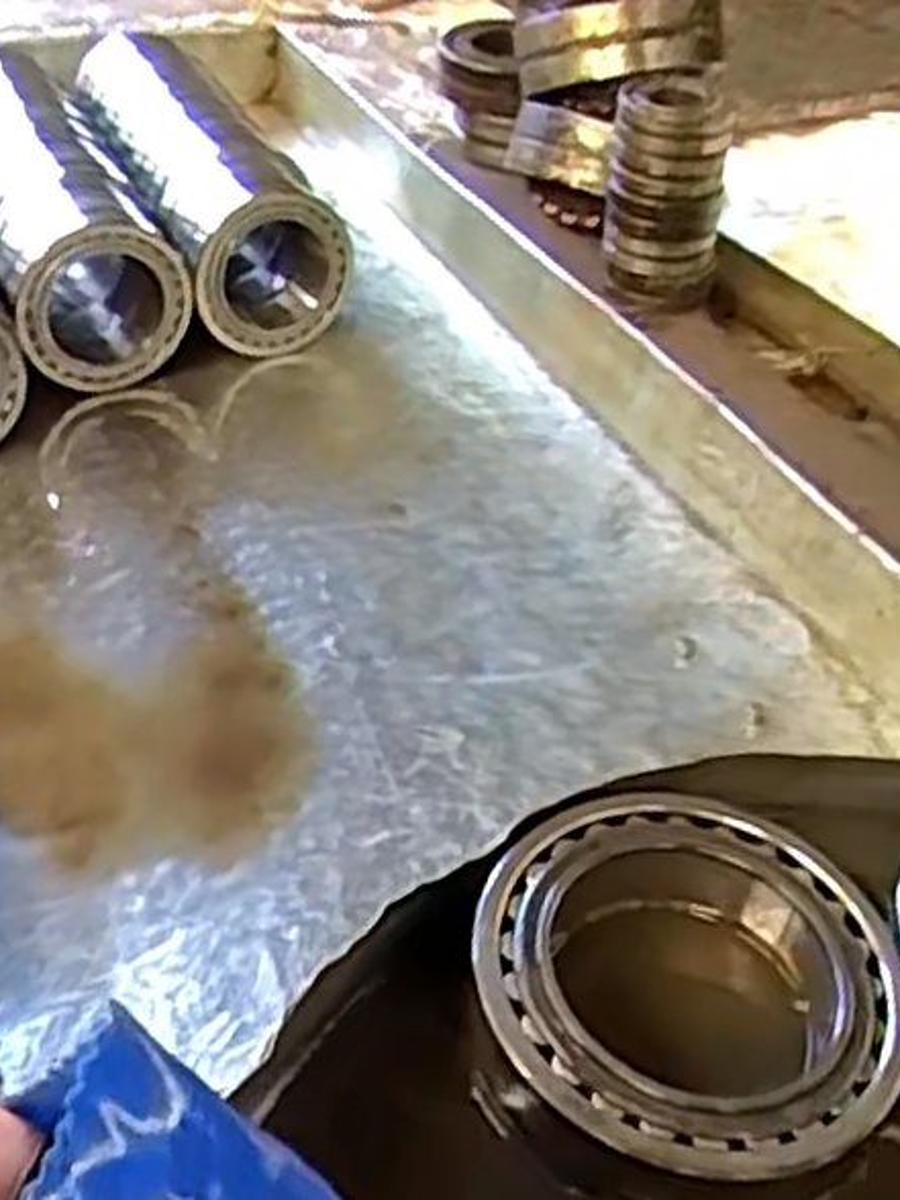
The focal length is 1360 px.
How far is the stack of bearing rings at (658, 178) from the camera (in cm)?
137.1
